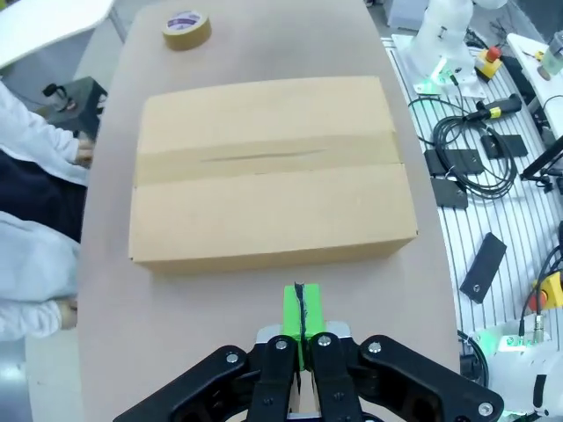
Give me the depth of point column 91, row 212. [cm] Answer in JSON. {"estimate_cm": 48.6}
camera to point column 120, row 339 distance pls
[cm] Answer in JSON. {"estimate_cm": 41.9}
Camera-to-point column 408, row 287 range in cm? Answer in JSON. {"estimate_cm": 43.8}
Q: distance between point column 207, row 352 and point column 157, row 369 in cm? Answer in JSON. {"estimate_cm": 8.3}
I need to know which of point column 337, row 288 and point column 360, row 62 is farther from the camera. Answer in JSON. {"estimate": "point column 360, row 62"}
